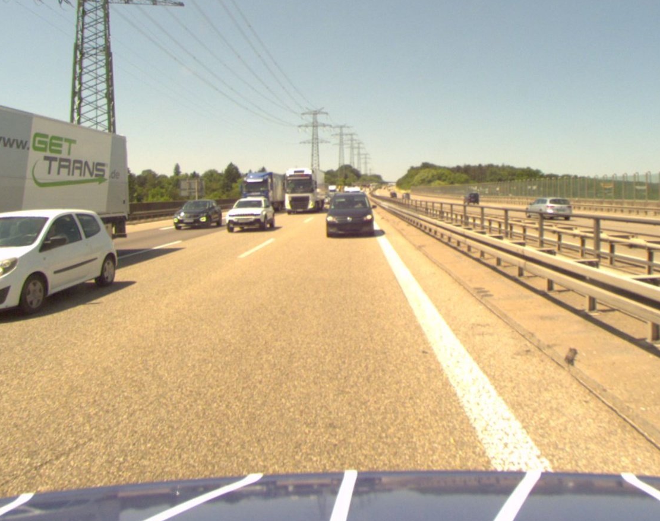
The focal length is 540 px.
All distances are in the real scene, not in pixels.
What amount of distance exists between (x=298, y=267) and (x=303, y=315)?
4990 mm

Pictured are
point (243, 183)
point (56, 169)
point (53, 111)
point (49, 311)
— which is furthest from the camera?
point (243, 183)

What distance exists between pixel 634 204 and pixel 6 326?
4932cm

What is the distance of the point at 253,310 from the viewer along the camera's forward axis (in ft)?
27.0

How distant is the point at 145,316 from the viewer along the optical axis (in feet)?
26.5

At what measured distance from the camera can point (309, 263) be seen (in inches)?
524

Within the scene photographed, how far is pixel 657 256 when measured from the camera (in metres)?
8.30

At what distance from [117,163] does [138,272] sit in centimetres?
498

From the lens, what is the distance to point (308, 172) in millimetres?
45496

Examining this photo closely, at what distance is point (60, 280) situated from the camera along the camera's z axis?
861 cm

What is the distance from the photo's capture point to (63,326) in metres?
7.71

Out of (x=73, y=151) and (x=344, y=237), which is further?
(x=344, y=237)

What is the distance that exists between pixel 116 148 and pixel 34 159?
14.5ft

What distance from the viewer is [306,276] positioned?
11280 millimetres

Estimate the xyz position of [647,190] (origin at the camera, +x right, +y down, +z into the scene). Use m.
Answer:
(26.42, -5.78, 43.53)

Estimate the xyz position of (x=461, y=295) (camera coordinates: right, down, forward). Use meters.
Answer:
(2.14, 0.54, 8.77)

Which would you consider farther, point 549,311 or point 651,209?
point 651,209

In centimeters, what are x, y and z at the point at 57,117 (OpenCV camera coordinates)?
(-660, -350, 1314)

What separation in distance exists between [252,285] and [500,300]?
4.71 metres

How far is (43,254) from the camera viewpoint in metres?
8.20

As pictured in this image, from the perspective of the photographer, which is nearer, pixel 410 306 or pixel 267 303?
pixel 410 306

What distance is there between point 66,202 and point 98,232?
14.6 feet

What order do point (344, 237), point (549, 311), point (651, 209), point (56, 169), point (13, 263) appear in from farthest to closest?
point (651, 209)
point (344, 237)
point (56, 169)
point (13, 263)
point (549, 311)
